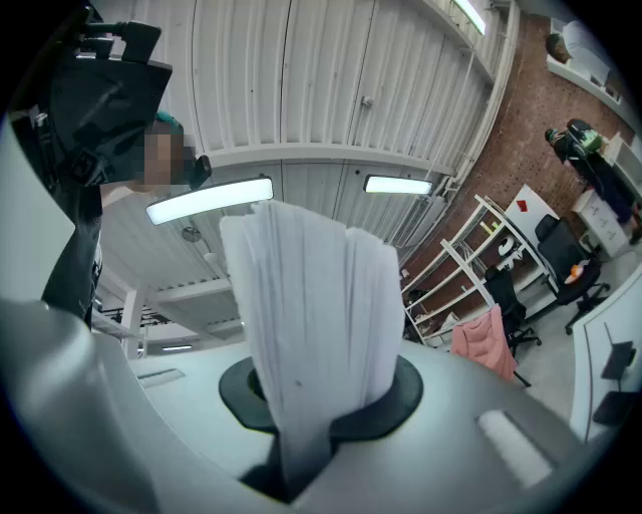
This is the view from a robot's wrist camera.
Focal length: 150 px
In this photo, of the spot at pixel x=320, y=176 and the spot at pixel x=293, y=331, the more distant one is the spot at pixel x=320, y=176.
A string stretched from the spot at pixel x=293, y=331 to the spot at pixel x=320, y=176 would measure 1.86 m.
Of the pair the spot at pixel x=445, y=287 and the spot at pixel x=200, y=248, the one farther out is the spot at pixel x=445, y=287.
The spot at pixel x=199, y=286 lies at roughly 2.16 m from the camera.
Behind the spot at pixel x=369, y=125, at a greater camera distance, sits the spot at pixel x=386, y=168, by 0.50 m.
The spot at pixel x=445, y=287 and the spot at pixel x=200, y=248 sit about 4.77 m from each other.
